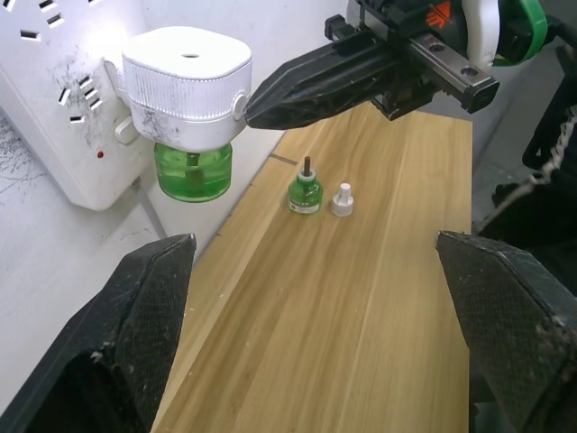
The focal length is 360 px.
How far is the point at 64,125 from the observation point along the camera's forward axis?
178 millimetres

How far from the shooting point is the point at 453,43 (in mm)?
176

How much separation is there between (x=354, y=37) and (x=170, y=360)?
0.551ft

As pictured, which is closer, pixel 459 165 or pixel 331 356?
pixel 331 356

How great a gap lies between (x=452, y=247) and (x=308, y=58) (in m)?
0.120

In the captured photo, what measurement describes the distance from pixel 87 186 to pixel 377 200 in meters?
0.346

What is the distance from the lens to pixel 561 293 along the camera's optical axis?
6.4 cm

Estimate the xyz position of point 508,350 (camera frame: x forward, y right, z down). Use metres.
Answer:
(0.071, 0.044, 0.027)

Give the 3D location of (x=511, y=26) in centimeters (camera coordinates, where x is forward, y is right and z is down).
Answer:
(18.3, 11.5, -9.9)

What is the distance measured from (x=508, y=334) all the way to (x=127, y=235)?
30.5cm

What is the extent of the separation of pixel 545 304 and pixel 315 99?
0.128 metres

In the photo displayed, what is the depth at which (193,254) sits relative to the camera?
0.103 metres

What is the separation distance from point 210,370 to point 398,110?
277 millimetres

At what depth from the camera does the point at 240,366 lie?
33.3 cm

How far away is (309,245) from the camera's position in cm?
42.5

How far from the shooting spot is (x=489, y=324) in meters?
0.078

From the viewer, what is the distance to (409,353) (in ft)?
1.105

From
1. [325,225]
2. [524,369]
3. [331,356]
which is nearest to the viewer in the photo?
[524,369]

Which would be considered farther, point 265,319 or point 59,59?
point 265,319

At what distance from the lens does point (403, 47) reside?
167 mm

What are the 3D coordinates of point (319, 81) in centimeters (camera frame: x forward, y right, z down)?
(16.6, 1.4, -6.3)

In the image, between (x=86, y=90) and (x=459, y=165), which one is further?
(x=459, y=165)

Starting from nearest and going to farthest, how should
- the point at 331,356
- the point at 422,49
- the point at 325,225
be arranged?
the point at 422,49 → the point at 331,356 → the point at 325,225
